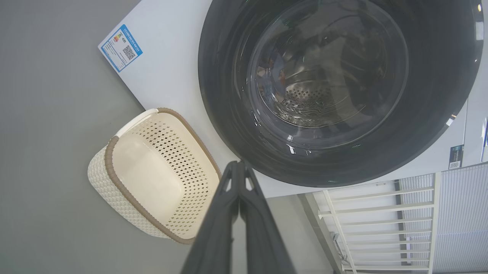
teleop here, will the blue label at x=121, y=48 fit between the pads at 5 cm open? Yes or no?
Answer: No
